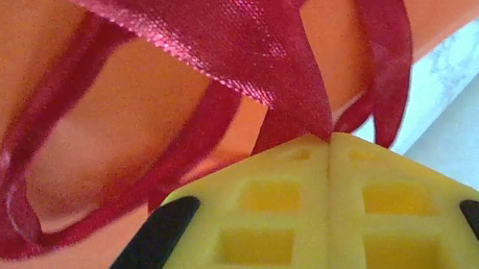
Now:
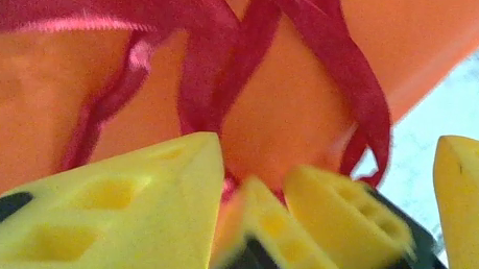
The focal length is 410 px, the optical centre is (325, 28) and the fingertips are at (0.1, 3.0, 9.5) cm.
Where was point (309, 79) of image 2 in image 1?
[337, 30]
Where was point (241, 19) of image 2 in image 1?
out of view
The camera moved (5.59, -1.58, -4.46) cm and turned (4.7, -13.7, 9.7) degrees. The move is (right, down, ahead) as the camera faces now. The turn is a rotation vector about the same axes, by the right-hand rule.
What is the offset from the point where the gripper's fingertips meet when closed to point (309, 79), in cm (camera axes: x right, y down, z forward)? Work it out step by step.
Match in image 1: (337, 30)
Lens distortion: small
Without the rotation = (337, 30) rotated by (-4.7, 13.7, -9.7) degrees = (441, 54)
Shift in x = 441 − 309 = 132 px
Pixels from centre = 441 − 325 = 116 px
Depth = (focal length × move right − pixels from centre × move ahead) / shift = (410 × 5.59 − 116 × (-4.46)) / 132 = (2291.9 − (-517.36)) / 132 = 2809.26 / 132 = 21.3 cm
Right of the camera = (x − centre x) × depth / focal length = (309 − 325) × 21.3 / 410 = -0.8 cm
Down from the camera = (y − centre y) × depth / focal length = (79 − 28) × 21.3 / 410 = 2.6 cm
Offset = (right, down, depth) − fingertips = (-0.8, 2.6, 21.3) − (0.1, 3.0, 9.5) = (-0.9, -0.4, 11.8) cm
Between the fingers? no
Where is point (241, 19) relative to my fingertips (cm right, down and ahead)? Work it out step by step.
Match in image 1: out of view, so can't triangulate
Depth ≈ 17.5 cm
Right of the camera = (x − centre x) × depth / focal length = (241 − 325) × 17.5 / 410 = -3.6 cm
Down from the camera = (y − centre y) × depth / focal length = (19 − 28) × 17.5 / 410 = -0.4 cm
Offset = (right, down, depth) − fingertips = (-3.6, -0.4, 17.5) − (0.1, 3.0, 9.5) = (-3.7, -3.4, 8.0) cm
Between the fingers? no
